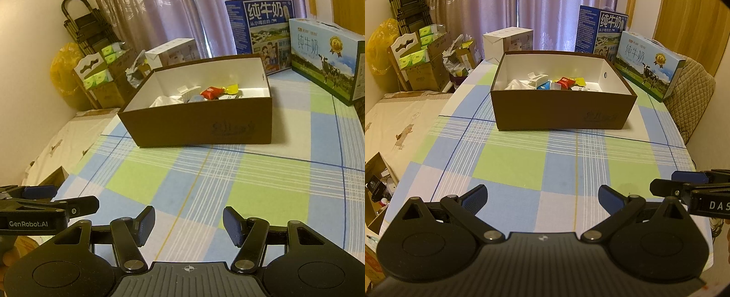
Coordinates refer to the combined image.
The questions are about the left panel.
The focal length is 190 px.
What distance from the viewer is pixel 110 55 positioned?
1.429 metres

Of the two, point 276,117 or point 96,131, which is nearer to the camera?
point 276,117

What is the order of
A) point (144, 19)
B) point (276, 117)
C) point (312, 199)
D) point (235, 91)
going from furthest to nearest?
point (144, 19) > point (235, 91) > point (276, 117) > point (312, 199)

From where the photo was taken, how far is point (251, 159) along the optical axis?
376 millimetres

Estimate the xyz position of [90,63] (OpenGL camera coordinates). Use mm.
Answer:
(-831, 784, -1449)

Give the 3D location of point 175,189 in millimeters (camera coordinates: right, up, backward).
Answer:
(-14, -84, -382)

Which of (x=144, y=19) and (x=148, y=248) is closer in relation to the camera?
(x=148, y=248)

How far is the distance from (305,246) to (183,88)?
0.616 m

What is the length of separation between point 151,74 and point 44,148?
153.9cm

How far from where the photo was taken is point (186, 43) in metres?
0.699

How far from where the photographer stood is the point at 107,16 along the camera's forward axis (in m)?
1.616

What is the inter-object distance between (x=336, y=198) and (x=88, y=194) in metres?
0.567

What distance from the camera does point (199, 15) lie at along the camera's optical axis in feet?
4.264

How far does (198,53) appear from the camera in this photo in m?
0.752

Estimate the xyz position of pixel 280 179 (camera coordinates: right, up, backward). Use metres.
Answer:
(0.187, -0.056, -0.321)

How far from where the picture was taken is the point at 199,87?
0.591 m

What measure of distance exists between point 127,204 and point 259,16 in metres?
0.641

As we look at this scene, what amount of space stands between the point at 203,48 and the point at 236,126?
143.9 centimetres

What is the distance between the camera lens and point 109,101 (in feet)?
4.606

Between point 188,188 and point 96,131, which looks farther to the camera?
point 96,131

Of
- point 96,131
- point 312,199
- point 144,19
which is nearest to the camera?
point 312,199

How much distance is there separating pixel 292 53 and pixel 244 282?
0.725 m

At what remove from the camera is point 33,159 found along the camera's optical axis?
137.4cm
